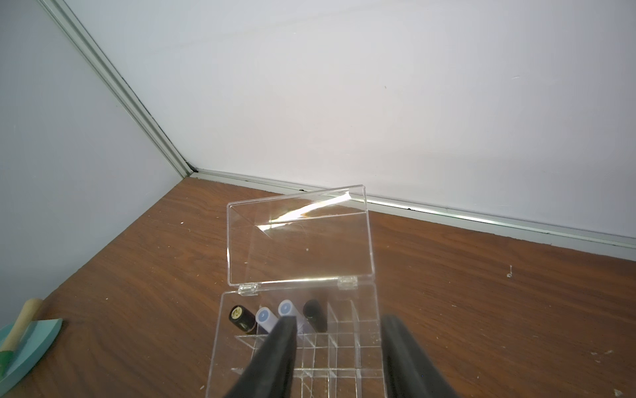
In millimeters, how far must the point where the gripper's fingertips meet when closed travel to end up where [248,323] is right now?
231

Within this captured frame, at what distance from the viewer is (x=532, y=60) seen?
0.227m

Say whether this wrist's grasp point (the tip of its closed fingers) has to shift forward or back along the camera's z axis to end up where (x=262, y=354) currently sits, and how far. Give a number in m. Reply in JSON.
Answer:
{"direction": "back", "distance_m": 0.025}

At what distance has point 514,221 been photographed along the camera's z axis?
351 mm

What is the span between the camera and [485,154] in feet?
1.015

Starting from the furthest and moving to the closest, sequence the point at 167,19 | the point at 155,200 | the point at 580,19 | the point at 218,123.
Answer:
the point at 155,200
the point at 218,123
the point at 167,19
the point at 580,19

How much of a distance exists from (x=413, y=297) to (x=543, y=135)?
0.813 feet

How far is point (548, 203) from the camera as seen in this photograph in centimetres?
31.3

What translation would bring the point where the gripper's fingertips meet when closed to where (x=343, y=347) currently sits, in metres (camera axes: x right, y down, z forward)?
(0.019, 0.128, 0.191)

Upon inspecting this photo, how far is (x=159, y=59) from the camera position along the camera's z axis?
1.468 ft

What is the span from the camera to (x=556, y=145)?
26.5cm

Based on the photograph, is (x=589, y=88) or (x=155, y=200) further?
(x=155, y=200)

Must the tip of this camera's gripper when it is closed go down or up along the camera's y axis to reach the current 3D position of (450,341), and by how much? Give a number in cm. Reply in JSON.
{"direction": "down", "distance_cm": 11.1}

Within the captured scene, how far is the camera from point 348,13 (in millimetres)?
267

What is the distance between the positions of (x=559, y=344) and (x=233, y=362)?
400mm

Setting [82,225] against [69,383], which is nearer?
[69,383]

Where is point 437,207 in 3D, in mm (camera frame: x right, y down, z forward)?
(199, 15, 406)

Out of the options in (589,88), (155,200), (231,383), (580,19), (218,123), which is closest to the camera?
(580,19)

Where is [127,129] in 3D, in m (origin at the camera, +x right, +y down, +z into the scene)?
(-0.516, -0.166, 0.566)

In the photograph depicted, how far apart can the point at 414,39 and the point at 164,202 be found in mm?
705

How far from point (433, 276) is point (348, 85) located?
291mm

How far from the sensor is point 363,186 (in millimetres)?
451

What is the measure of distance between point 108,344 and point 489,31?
0.669m

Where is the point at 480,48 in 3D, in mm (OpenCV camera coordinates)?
(164, -152, 239)

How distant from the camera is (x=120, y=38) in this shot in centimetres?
45.5

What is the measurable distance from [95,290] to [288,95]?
0.540 m

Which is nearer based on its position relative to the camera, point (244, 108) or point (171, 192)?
point (244, 108)
